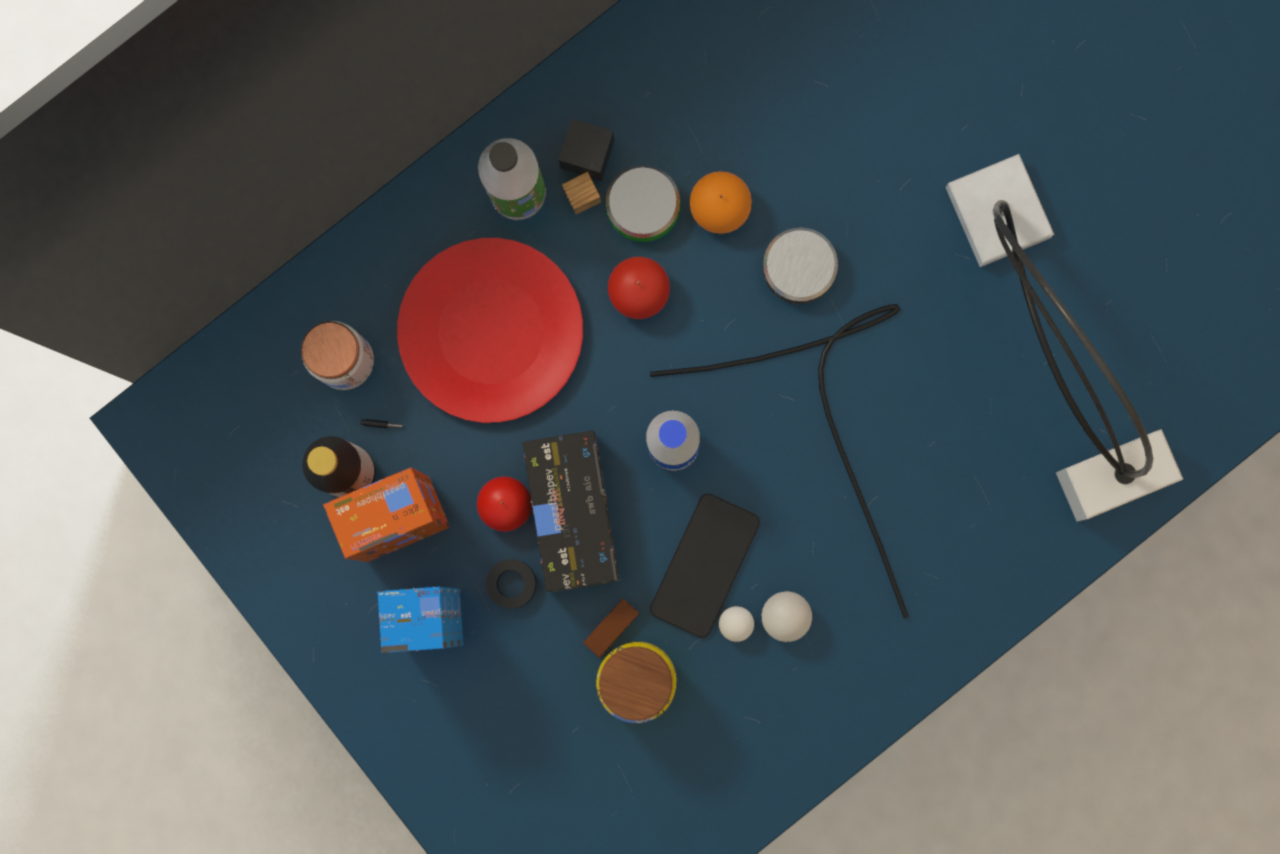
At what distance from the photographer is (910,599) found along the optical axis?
2.490m

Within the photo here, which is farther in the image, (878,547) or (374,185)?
(374,185)

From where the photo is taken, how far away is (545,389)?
8.214 ft

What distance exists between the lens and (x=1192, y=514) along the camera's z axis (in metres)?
3.194

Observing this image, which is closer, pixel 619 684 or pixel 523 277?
pixel 619 684

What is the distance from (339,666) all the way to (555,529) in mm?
304

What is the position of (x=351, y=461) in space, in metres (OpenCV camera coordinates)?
(-0.314, 0.038, 2.373)

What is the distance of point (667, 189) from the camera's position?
8.205 feet

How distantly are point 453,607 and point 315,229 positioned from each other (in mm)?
833

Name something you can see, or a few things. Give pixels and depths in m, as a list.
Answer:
- bottle [512,178]: 2.370 m

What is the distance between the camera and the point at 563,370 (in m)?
2.504

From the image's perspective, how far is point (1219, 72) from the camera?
253.4 centimetres

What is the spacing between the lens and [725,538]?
98.13 inches

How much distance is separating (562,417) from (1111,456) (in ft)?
2.038

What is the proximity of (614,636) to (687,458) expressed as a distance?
234mm

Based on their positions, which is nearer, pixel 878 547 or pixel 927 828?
pixel 878 547

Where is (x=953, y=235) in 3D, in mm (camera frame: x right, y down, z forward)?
(363, -222, 2525)

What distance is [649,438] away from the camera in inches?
94.21
